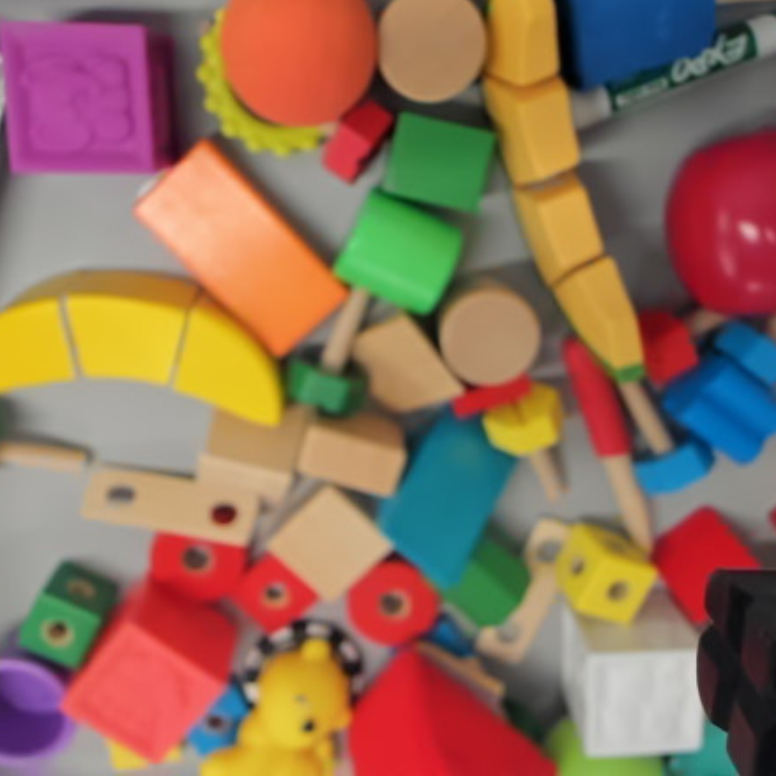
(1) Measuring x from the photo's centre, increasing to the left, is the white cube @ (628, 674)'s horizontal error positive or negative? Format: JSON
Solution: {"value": "negative"}
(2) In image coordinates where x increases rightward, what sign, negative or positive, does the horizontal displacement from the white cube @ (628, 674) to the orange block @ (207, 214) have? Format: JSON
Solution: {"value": "negative"}
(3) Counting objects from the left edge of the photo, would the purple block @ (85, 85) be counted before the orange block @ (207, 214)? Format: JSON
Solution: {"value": "yes"}
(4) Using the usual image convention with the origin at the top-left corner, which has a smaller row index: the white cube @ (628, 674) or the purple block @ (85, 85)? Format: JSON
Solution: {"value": "the purple block"}
